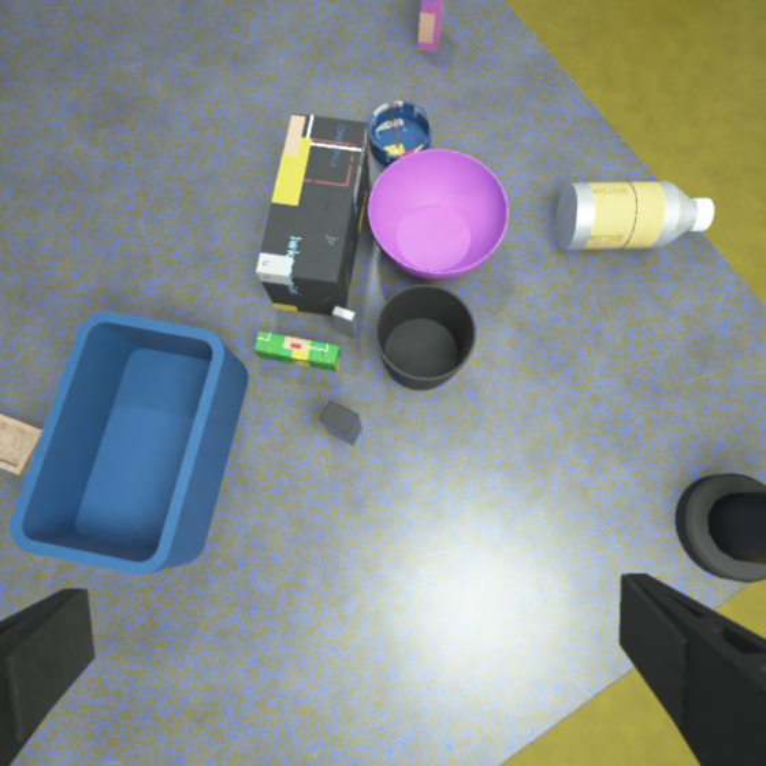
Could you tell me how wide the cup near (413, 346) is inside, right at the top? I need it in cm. ~8.2cm
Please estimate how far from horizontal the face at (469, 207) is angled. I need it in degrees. ~46 deg
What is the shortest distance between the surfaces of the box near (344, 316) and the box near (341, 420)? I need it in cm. ~7.6cm
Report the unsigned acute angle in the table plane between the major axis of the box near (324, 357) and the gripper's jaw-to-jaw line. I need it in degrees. ~12 deg
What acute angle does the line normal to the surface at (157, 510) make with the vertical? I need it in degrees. ~0 deg
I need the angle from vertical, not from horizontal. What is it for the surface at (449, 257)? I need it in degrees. ~89 deg
